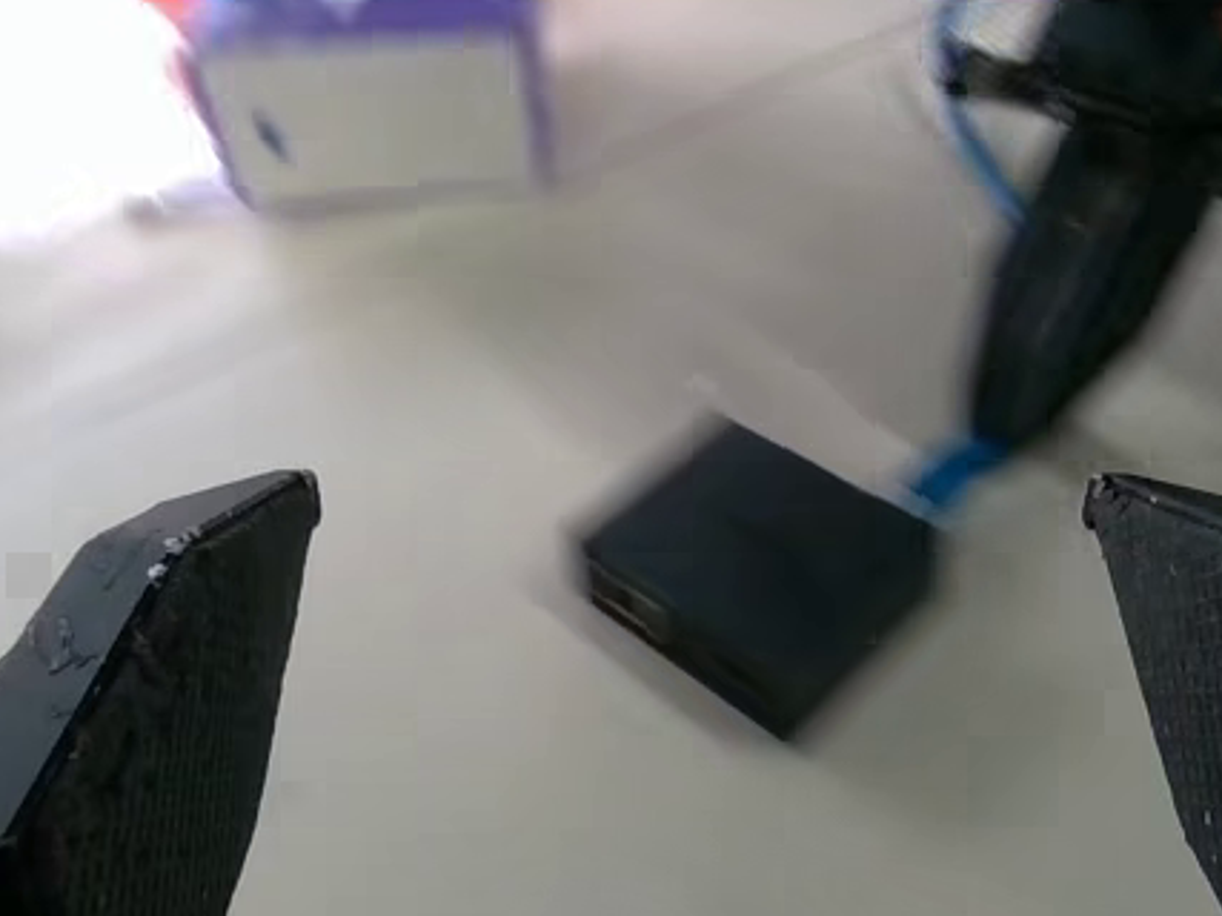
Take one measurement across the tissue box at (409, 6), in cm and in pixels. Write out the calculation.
Actual span ≈ 8.3 cm
Endpoints: (197, 16), (540, 1)
Span in the image = √((540 - 197)² + (16 - 1)²) = 343 px
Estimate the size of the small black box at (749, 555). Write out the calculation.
Actual span ≈ 5.0 cm
Endpoints: (653, 485), (875, 647)
Span in the image = √((875 - 653)² + (647 - 485)²) = 275 px
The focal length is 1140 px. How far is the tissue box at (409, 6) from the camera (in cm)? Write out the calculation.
Distance = focal length · actual span / span in the image = 1140 · 8.3 / 343 = 27.6 cm
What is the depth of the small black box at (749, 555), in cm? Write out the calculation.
Distance = focal length · actual span / span in the image = 1140 · 5.0 / 275 = 20.7 cm
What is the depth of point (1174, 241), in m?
0.212
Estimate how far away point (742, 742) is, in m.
0.190
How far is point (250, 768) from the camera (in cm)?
8.4
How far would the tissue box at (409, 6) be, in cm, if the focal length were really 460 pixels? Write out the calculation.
Distance = focal length · actual span / span in the image = 460 · 8.3 / 343 = 11.1 cm
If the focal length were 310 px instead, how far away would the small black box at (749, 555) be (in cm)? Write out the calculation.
Distance = focal length · actual span / span in the image = 310 · 5.0 / 275 = 5.6 cm
